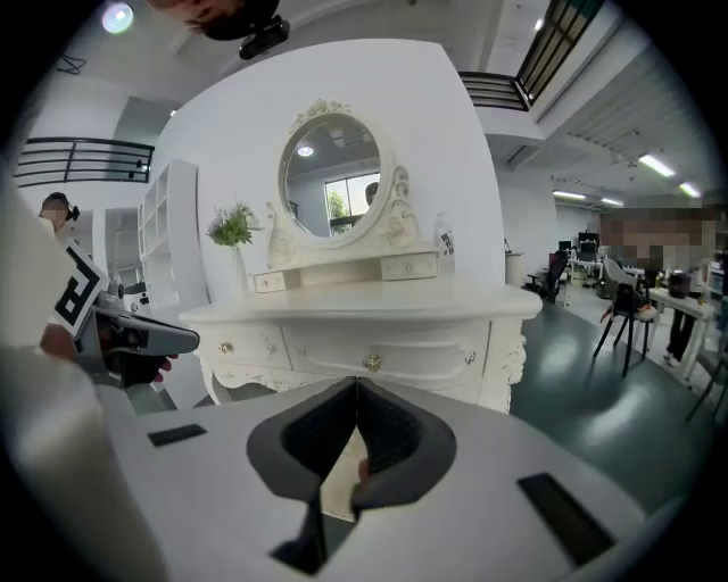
Is the point at <411, 252> set back farther from the camera than the point at <230, 246>? Answer yes or no. -> no
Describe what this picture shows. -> A fisheye view over a gripper shows an ornate cream dressing table with a mirror against a white wall, with an office-like area to the right.
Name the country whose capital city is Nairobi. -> Kenya
Which of the two, the spot at <447, 240> or the point at <224, 190>, is further from the camera? -> the point at <224, 190>
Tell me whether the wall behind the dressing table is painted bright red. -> No, it's white.
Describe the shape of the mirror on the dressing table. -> The mirror is oval.
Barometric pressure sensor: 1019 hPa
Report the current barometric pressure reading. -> 1019 hPa
How far is the point at <230, 246> from the spot at <447, 240> in inches? -> 32.0 inches
